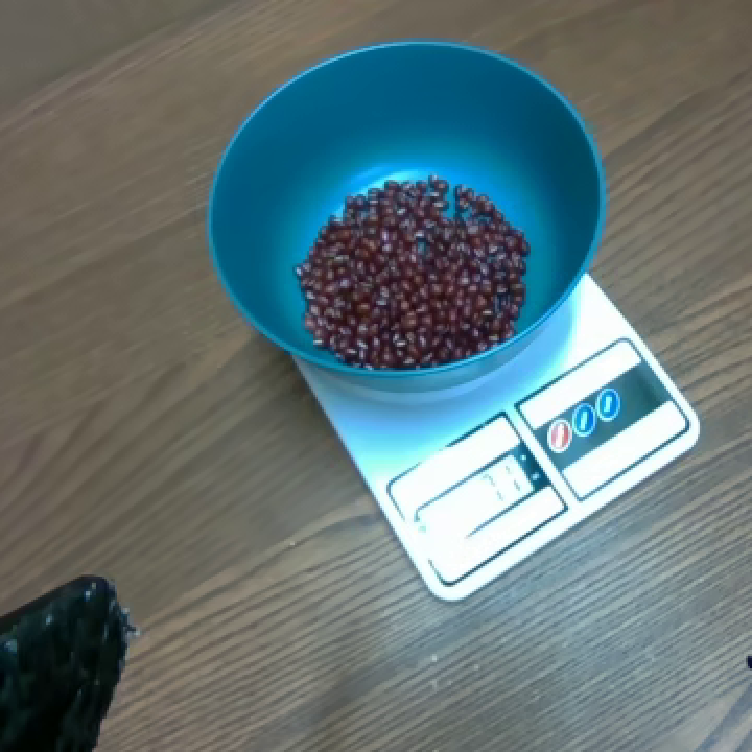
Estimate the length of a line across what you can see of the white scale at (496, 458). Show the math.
Physical span: about 15.1 cm
Opposite edges: (370, 487), (631, 330)
Apparent span = sqrt((631 - 370)^2 + (487 - 330)^2) = 305 px
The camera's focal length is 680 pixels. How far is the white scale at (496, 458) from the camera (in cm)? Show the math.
Depth = focal length * physical span / apparent span = 680 * 15.1 / 305 = 33.7 cm
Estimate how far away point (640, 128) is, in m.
0.417
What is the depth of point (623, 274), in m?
0.379
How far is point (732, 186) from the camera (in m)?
0.397
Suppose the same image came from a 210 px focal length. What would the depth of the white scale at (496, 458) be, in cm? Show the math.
Depth = focal length * physical span / apparent span = 210 * 15.1 / 305 = 10.4 cm
